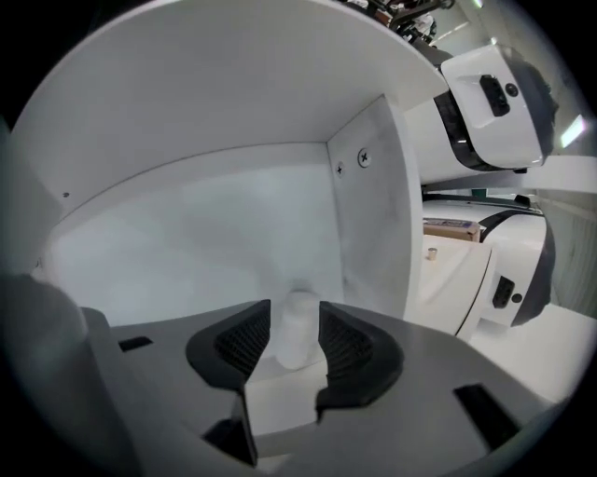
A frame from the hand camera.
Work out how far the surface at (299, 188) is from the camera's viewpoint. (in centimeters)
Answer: ~13.3cm
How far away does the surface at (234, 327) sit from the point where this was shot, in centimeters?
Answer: ~5.2cm
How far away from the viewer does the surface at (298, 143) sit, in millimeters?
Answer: ~127mm
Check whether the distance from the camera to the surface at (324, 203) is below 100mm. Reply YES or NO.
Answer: NO
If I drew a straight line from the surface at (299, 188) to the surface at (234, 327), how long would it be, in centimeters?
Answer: ~12.1cm
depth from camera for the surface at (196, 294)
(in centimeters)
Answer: ~12.4cm
